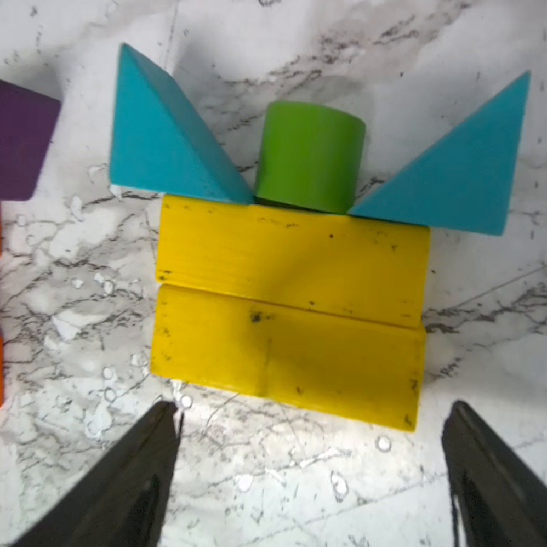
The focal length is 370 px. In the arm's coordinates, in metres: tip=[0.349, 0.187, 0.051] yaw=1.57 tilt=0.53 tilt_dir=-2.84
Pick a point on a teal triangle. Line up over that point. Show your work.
Teal triangle: pixel (451, 190)
Spot straight below the gripper: (327, 395)
Gap right in the picture ≈ 0.035 m
Gap up in the picture ≈ 0.059 m
Picture right, in the arm's axes = (cos(yaw), sin(yaw)) = (cos(1.57), sin(1.57)) = (0.001, 1.000)
Picture up, in the arm's axes = (-sin(yaw), cos(yaw)) = (-1.000, 0.001)
Move = gap right × picture right + gap up × picture up = 0.035 × (0.001, 1.000) + 0.059 × (-1.000, 0.001) = (-0.059, 0.035) m
Target = tip + move = (0.349, 0.187) + (-0.059, 0.035) = (0.290, 0.222) m
Distance to move = √((-0.059)² + 0.035²) = 0.069 m
Lined up before moving (within 0.02 m)? 0.069 ≥ 0.02, so no
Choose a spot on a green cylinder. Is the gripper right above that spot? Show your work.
Green cylinder: pixel (312, 137)
Spot straight below the gripper: (327, 395)
Gap right in the picture ≈ -0.005 m
Gap up in the picture ≈ 0.076 m
Picture right, in the arm's axes = (cos(yaw), sin(yaw)) = (cos(1.57), sin(1.57)) = (0.001, 1.000)
Picture up, in the arm's axes = (-sin(yaw), cos(yaw)) = (-1.000, 0.001)
Move = gap right × picture right + gap up × picture up = -0.005 × (0.001, 1.000) + 0.076 × (-1.000, 0.001) = (-0.076, -0.005) m
Target = tip + move = (0.349, 0.187) + (-0.076, -0.005) = (0.273, 0.182) m
Distance to move = √((-0.076)² + (-0.005)²) = 0.076 m
Lined up (within 0.02 m)? 0.076 ≥ 0.02, so no
